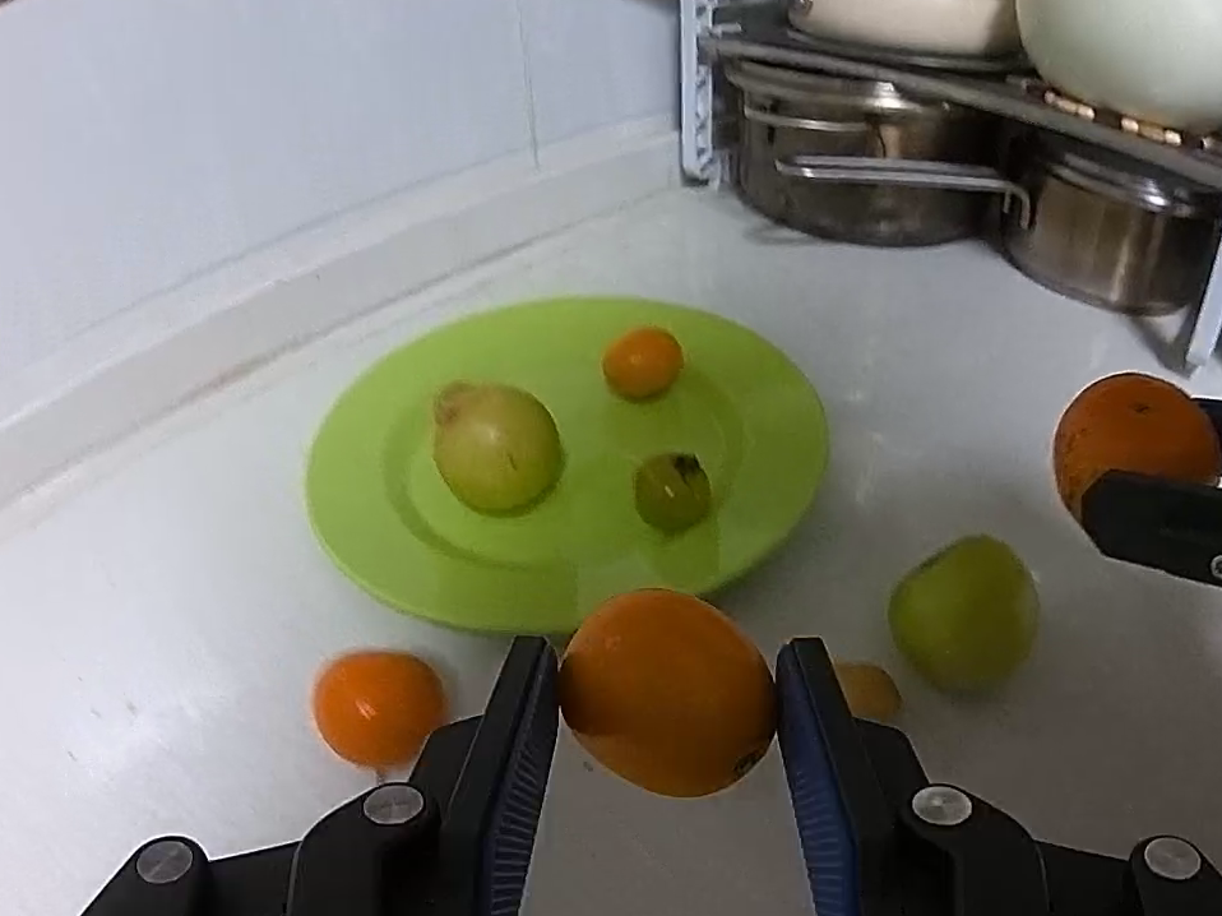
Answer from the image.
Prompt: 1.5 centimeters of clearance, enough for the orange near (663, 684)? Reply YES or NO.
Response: NO

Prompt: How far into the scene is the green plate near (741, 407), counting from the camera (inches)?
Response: Approx. 13.7 inches

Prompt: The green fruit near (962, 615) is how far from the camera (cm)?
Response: Approx. 21.9 centimeters

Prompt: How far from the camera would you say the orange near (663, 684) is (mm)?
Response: Approx. 110 millimeters

